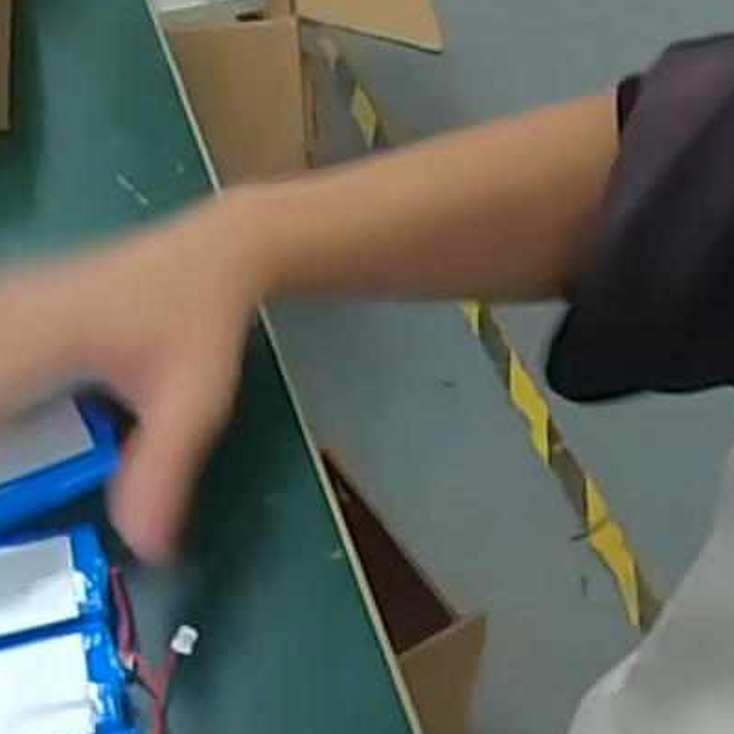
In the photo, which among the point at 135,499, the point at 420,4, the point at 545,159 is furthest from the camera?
the point at 420,4

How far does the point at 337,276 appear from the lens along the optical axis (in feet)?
1.335

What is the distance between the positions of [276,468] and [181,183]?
185mm

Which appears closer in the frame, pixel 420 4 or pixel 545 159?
pixel 545 159

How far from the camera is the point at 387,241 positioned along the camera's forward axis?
0.407 m

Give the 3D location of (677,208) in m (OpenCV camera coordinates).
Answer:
(0.100, -0.052, 0.350)

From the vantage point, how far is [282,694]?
345 millimetres

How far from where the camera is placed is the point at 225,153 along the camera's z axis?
1388 mm

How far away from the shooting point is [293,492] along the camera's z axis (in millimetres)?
388

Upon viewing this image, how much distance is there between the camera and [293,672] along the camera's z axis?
34.9 cm

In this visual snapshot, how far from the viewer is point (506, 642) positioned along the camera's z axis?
1.098m

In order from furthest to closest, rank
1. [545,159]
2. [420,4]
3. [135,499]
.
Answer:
[420,4] → [545,159] → [135,499]

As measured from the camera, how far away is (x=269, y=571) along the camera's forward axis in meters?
0.371

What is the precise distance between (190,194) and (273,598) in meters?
0.228

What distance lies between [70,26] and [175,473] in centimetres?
37.6

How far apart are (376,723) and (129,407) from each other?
12.8cm

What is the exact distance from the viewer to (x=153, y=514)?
0.338 meters

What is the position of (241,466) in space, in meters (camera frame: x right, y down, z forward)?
(-0.047, 0.036, 0.393)

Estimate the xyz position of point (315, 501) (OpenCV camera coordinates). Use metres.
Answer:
(-0.020, 0.048, 0.389)

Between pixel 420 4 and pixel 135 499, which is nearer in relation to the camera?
pixel 135 499

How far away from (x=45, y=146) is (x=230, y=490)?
251 millimetres

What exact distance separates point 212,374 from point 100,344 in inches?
1.57
